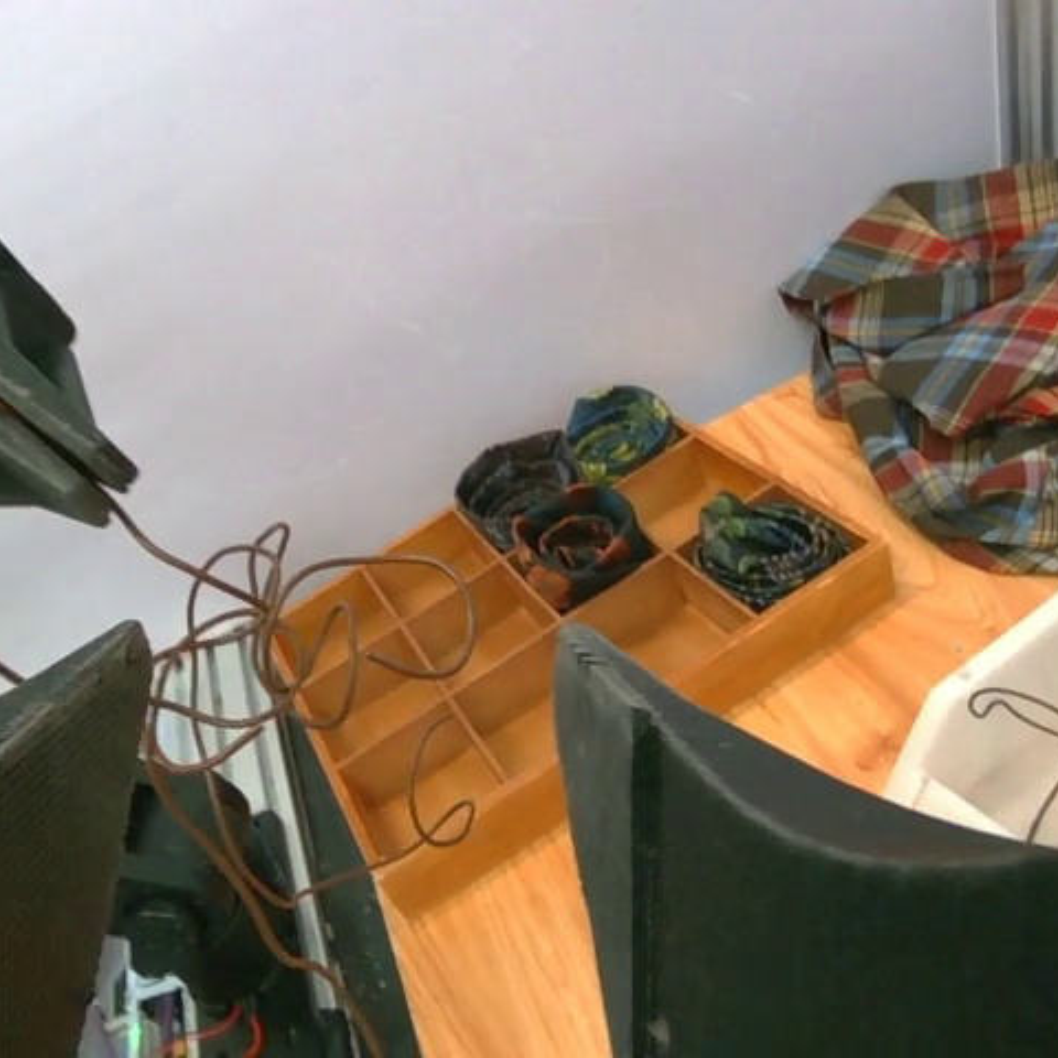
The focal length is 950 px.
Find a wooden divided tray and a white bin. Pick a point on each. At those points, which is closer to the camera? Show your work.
Wooden divided tray: pixel (657, 627), depth: about 61.6 cm
White bin: pixel (981, 770), depth: about 44.3 cm
Depths: 44.3 < 61.6
Closer to the camera: white bin
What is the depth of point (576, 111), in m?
0.657
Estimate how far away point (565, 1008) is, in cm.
46.5
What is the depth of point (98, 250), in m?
0.632
